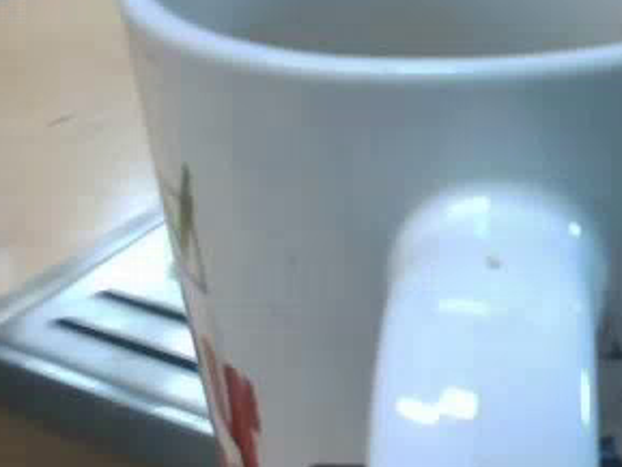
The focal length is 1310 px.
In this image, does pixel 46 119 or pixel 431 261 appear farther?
pixel 46 119

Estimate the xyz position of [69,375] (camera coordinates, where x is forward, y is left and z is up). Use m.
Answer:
(0.339, 0.060, -0.036)

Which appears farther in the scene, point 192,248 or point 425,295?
point 192,248

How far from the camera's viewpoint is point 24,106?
648 millimetres

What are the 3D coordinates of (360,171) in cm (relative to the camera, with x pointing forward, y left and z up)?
(12.5, -0.5, 0.6)

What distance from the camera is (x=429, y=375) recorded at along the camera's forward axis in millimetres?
97

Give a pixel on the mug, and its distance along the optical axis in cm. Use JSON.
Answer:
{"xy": [504, 145], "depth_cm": 12.1}

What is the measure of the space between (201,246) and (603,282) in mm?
45

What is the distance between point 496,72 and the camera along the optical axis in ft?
0.389

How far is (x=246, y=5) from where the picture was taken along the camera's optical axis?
169 millimetres

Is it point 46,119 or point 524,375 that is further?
point 46,119

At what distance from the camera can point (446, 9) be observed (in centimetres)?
18.6

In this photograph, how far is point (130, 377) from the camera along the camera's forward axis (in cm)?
33.2

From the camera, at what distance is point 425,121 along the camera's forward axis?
0.120 m

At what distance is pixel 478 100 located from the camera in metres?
0.119
